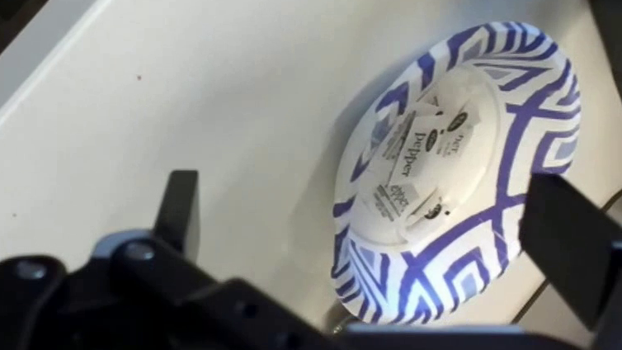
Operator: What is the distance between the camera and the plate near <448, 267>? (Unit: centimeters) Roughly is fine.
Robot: 32 centimeters.
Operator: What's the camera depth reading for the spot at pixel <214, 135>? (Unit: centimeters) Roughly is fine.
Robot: 23 centimeters.
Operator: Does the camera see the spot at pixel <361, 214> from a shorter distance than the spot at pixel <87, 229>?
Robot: Nope.
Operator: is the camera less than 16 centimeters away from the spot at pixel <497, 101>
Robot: Nope.
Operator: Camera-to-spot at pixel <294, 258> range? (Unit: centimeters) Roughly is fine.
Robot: 29 centimeters.
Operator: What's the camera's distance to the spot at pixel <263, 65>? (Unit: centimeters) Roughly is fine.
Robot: 23 centimeters.
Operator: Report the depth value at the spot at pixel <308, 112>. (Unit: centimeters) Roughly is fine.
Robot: 25 centimeters.
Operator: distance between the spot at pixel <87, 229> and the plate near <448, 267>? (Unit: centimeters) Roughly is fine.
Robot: 18 centimeters.
